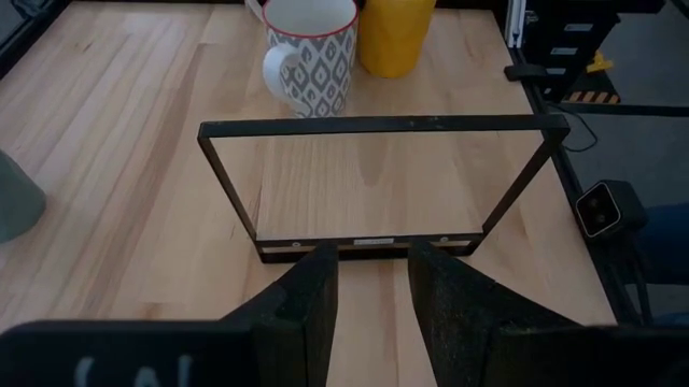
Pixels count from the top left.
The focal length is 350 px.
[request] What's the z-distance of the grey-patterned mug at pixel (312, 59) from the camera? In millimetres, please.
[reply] The camera is 301 millimetres from the grey-patterned mug at pixel (312, 59).
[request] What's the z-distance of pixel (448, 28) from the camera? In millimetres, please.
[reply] The camera is 560 millimetres from pixel (448, 28).
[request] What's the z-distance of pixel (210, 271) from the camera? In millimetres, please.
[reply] The camera is 328 millimetres from pixel (210, 271).
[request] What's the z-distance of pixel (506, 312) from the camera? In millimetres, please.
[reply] The camera is 62 millimetres from pixel (506, 312).
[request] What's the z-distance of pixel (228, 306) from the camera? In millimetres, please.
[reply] The camera is 310 millimetres from pixel (228, 306).
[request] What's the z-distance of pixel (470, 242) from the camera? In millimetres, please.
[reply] The camera is 323 millimetres from pixel (470, 242).
